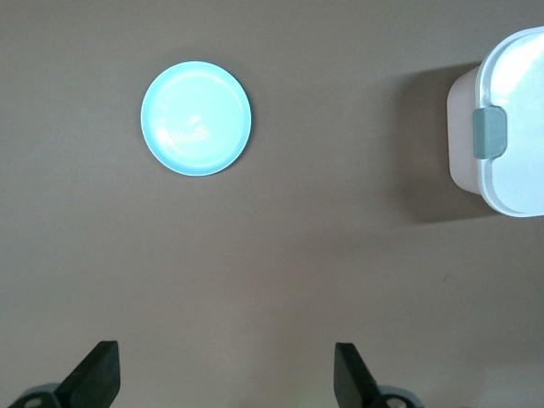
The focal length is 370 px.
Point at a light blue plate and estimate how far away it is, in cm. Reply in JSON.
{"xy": [195, 108], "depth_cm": 61.8}
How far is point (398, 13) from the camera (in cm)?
58.5
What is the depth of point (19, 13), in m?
0.602
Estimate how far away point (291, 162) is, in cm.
63.5
